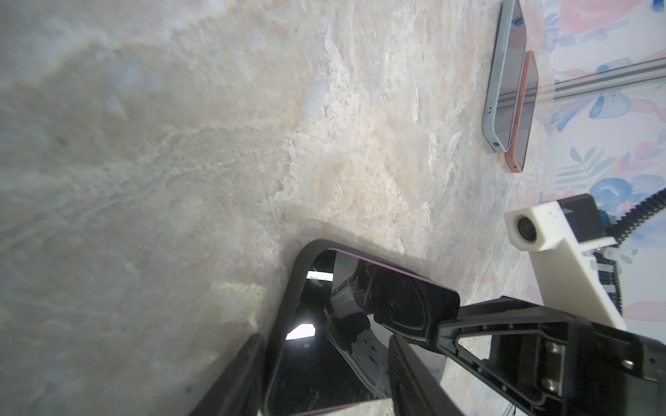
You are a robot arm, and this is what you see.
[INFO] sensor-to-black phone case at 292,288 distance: 0.103 m
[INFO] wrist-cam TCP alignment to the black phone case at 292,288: left by 0.014 m / up by 0.014 m
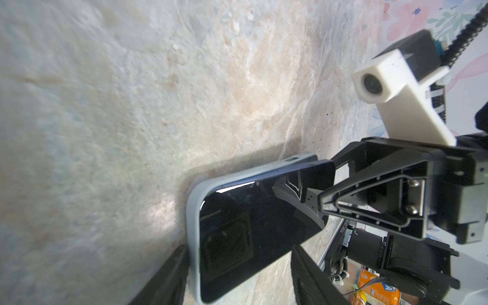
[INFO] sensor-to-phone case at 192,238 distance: 0.090 m
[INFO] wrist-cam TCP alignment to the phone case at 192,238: left by 0.024 m / up by 0.012 m
